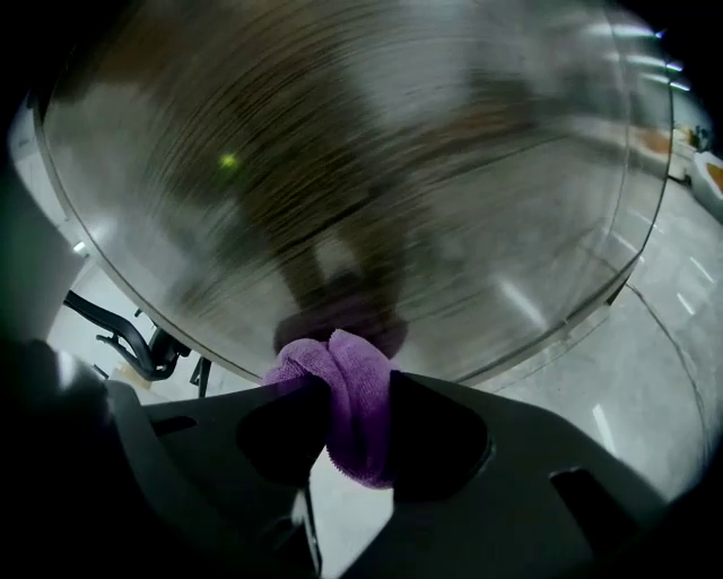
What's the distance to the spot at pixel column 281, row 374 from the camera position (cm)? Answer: 9.7 cm
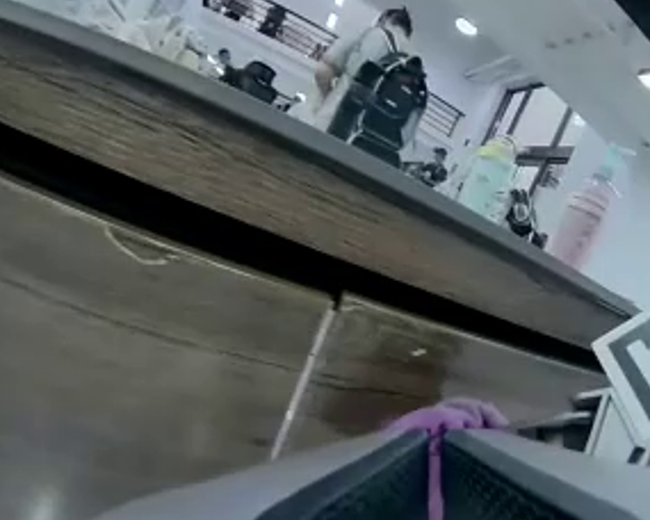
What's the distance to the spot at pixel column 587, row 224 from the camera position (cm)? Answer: 35.0 cm
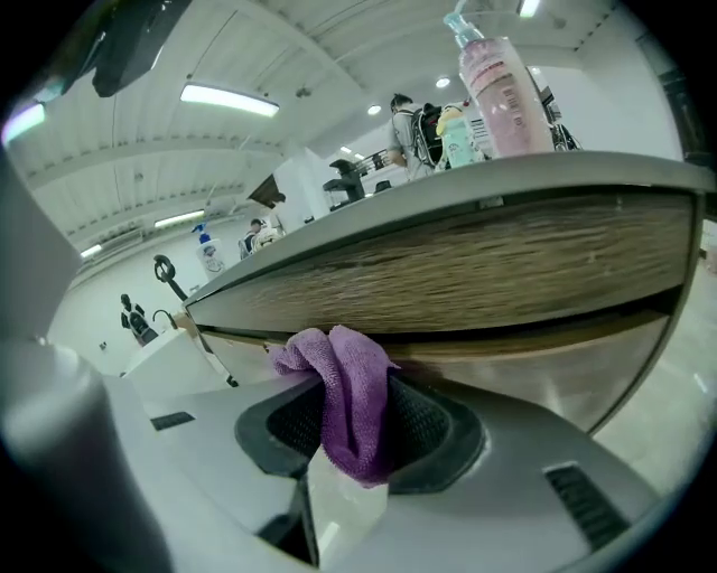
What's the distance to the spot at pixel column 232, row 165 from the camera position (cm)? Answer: 240.0 cm
